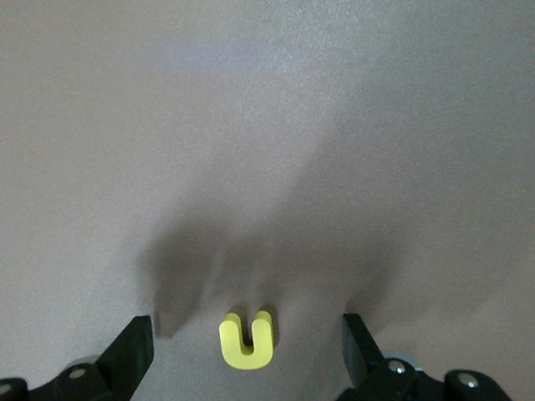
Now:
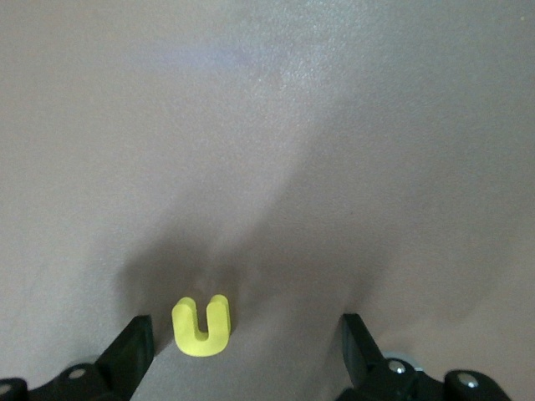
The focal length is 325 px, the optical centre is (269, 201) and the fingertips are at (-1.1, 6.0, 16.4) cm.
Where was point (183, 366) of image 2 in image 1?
[229, 377]
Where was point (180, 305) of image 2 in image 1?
[227, 321]
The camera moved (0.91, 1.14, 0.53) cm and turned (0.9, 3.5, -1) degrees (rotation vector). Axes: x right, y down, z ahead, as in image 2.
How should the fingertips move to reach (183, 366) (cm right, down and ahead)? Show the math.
Same point in image 1: (229, 377)
Lens distortion: small
Corrected for the turn = (229, 377) rotated by (-0.9, -3.5, 1) degrees = (205, 385)
Parallax in x = 205 − 183 = 22 px
Pixels from centre = 205 − 269 = -64 px
Depth = (focal length × move right − pixels from centre × move ahead) / parallax = (325 × 0.91 − (-64) × 0.53) / 22 = (295.75 − (-33.92)) / 22 = 329.67 / 22 = 15.0 cm
Right of the camera = (x − centre x) × depth / focal length = (183 − 269) × 15.0 / 325 = -4.0 cm
Down from the camera = (y − centre y) × depth / focal length = (366 − 201) × 15.0 / 325 = 7.6 cm
From the fingertips = (right, down, depth) − fingertips = (-4.0, 7.6, 15.0) − (-1.1, 6.0, 16.4) = (-2.9, 1.6, -1.4) cm
Between the fingers? maybe
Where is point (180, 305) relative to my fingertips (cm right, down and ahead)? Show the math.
Same point in image 1: (227, 321)
Lens distortion: small
Corrected for the turn = (227, 321) rotated by (-0.9, -3.5, 1) degrees = (204, 327)
Parallax in x = 204 − 180 = 24 px
Pixels from centre = 204 − 269 = -65 px
Depth = (focal length × move right − pixels from centre × move ahead) / parallax = (325 × 0.91 − (-65) × 0.53) / 24 = (295.75 − (-34.45)) / 24 = 330.2 / 24 = 13.8 cm
Right of the camera = (x − centre x) × depth / focal length = (180 − 269) × 13.8 / 325 = -3.8 cm
Down from the camera = (y − centre y) × depth / focal length = (305 − 201) × 13.8 / 325 = 4.4 cm
From the fingertips = (right, down, depth) − fingertips = (-3.8, 4.4, 13.8) − (-1.1, 6.0, 16.4) = (-2.7, -1.6, -2.6) cm
Between the fingers? no
